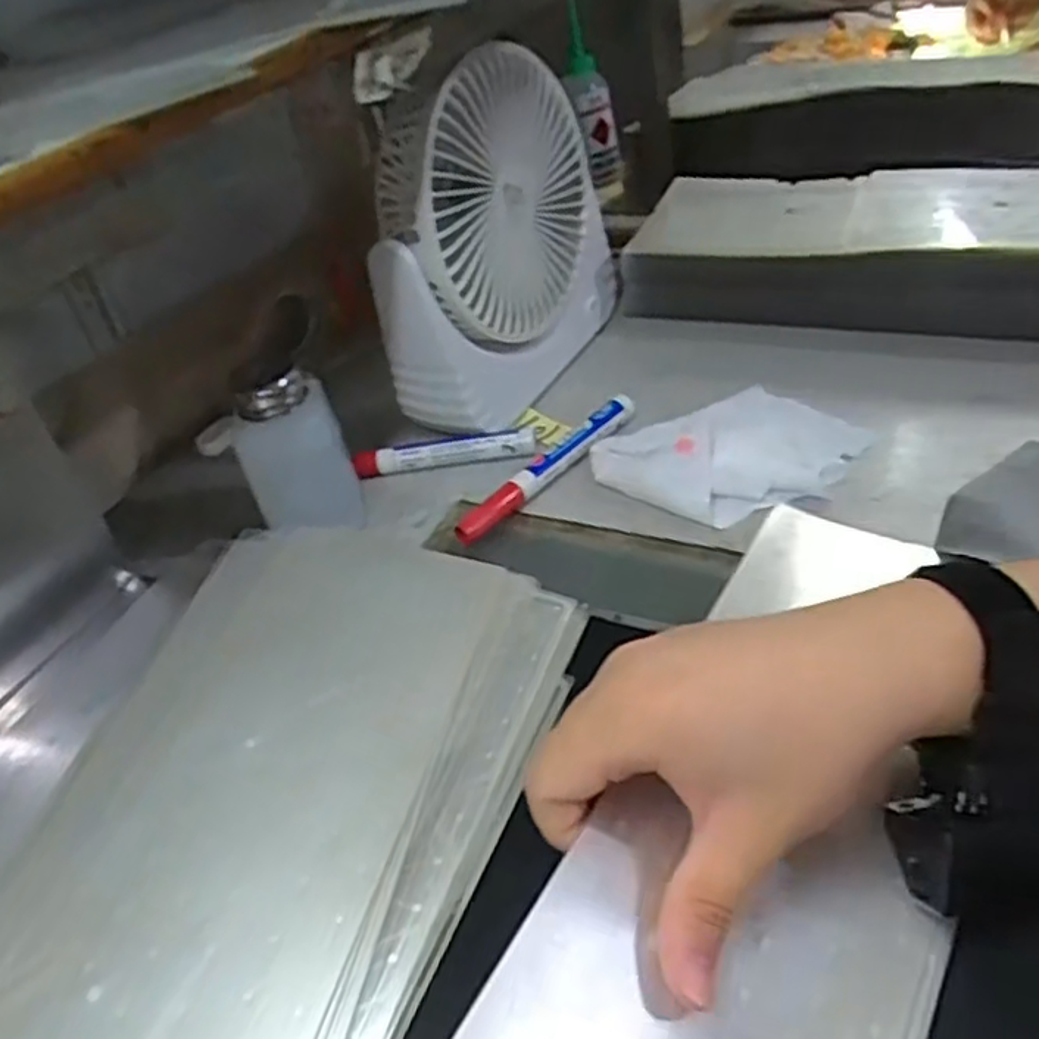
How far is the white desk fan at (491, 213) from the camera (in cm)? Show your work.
Opposite edges: (448, 71), (525, 411)
Physical span across the view ≈ 21.5 cm
Span in pixels = √((525 - 448)² + (411 - 71)²) = 349 px
Focal length ≈ 890 px
Distance from the camera = focal length × physical span / span in pixels = 890 × 21.5 / 349 = 54.8 cm
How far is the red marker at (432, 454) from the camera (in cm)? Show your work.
Opposite edges: (353, 465), (536, 441)
Physical span across the view ≈ 11.2 cm
Span in pixels = √((536 - 353)² + (465 - 441)²) = 185 px
Distance from the camera = focal length × physical span / span in pixels = 890 × 11.2 / 185 = 53.9 cm
